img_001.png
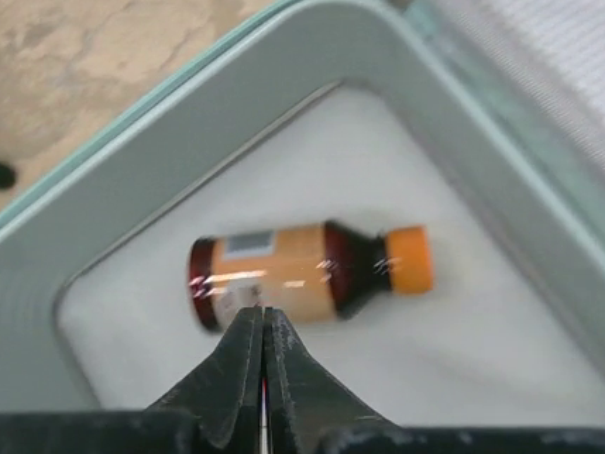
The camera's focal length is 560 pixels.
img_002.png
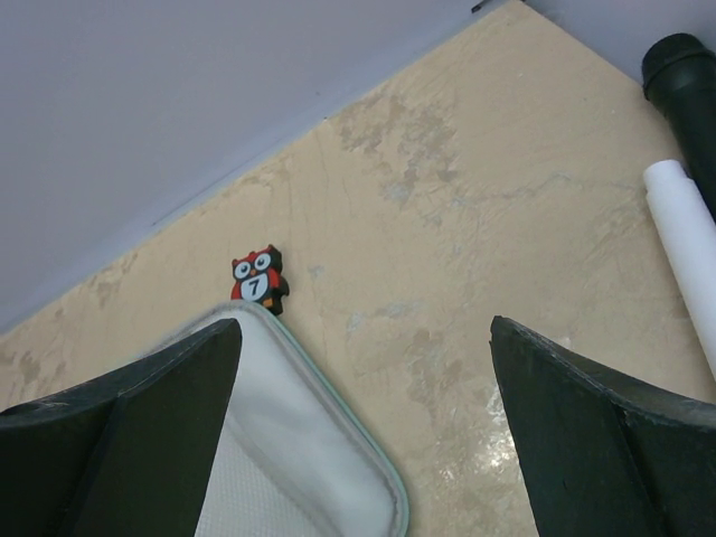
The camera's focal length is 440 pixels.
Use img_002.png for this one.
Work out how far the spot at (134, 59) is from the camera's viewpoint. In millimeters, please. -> 421 millimetres
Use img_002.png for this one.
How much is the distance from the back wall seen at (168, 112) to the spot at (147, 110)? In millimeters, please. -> 21 millimetres
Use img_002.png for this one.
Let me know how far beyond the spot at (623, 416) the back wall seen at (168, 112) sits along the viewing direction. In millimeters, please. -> 398 millimetres
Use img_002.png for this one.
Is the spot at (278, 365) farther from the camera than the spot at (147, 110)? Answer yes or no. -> no
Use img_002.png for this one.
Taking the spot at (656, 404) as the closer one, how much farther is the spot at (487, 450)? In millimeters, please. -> 231 millimetres
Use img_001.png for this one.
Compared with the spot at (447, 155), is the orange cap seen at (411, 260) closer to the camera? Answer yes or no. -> yes
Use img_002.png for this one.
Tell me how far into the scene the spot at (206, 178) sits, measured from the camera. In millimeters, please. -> 542 millimetres
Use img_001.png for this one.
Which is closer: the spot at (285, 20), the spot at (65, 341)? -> the spot at (285, 20)
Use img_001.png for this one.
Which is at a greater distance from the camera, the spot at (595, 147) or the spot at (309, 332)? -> the spot at (309, 332)
